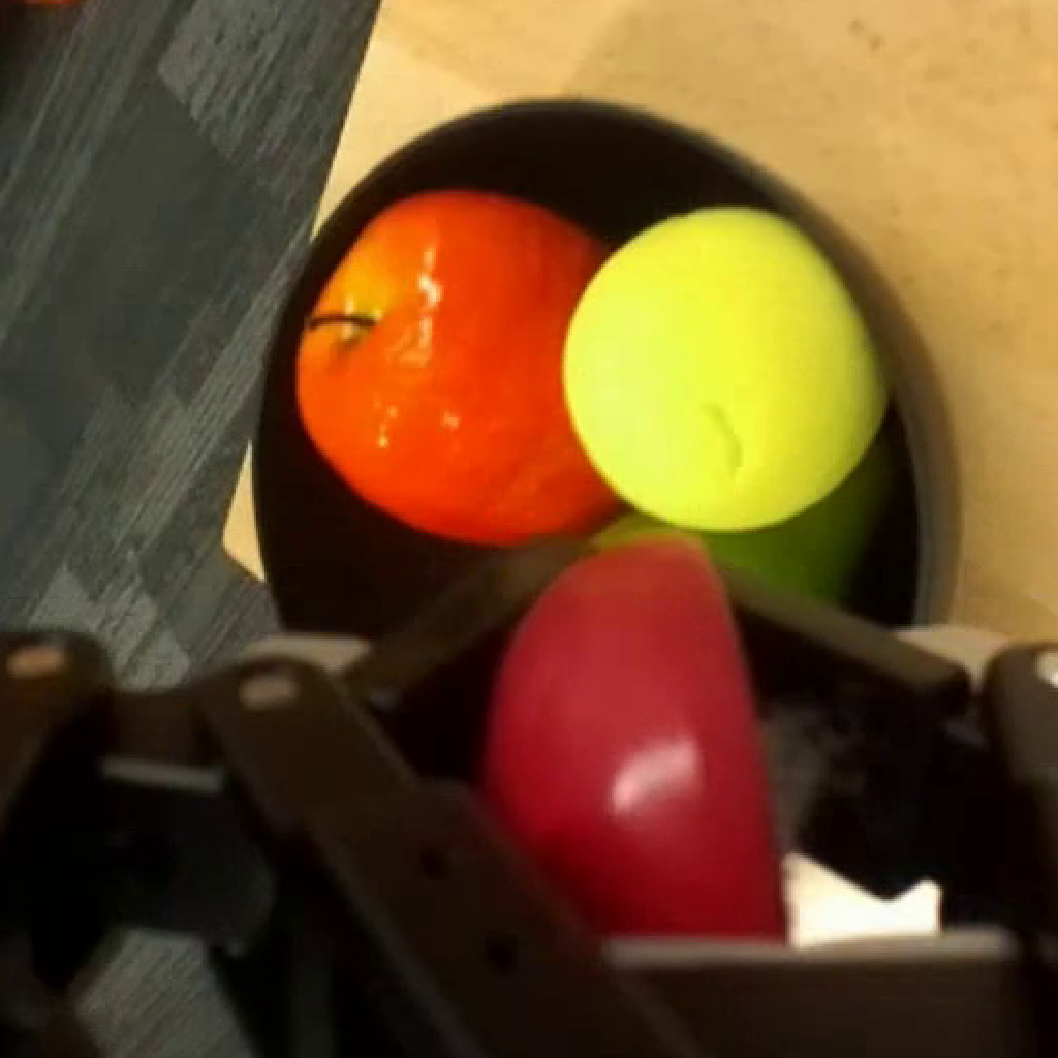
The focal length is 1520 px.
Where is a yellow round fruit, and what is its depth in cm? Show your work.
Pixel: (724, 377)
Endpoints: (645, 230), (788, 516)
Span in the image = √((788 − 645)² + (516 − 230)²) = 320 px
Real span ≈ 5.8 cm
Distance from the camera = focal length × real span ÷ span in the image = 1520 × 5.8 ÷ 320 = 27.6 cm
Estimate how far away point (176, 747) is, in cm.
12.1
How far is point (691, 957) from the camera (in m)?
0.09
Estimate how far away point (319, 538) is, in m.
0.39
